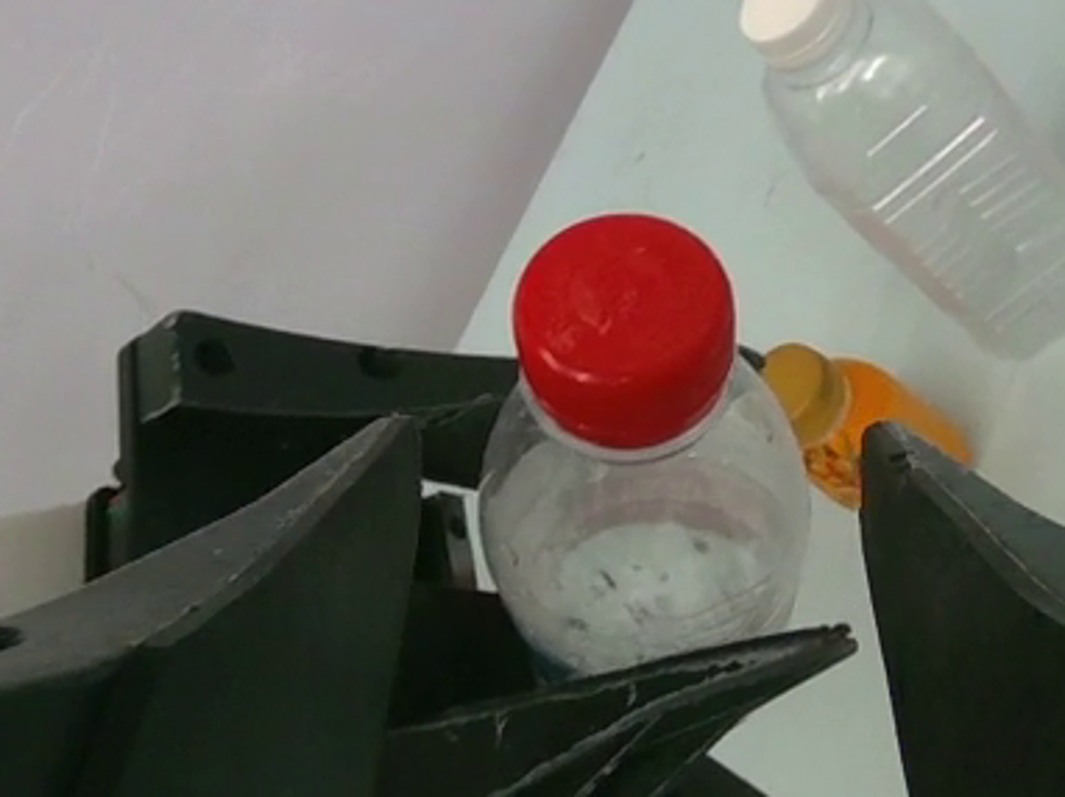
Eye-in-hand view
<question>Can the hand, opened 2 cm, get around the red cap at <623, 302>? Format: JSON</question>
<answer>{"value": false}</answer>
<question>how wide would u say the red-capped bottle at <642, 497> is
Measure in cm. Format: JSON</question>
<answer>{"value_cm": 5.5}</answer>
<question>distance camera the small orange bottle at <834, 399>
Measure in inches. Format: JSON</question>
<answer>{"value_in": 17.9}</answer>
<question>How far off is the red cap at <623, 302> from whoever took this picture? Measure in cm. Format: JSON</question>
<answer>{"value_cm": 14.9}</answer>
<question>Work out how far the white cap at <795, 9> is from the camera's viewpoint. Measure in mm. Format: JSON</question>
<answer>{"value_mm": 385}</answer>
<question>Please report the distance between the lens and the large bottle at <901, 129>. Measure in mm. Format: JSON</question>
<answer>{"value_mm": 407}</answer>
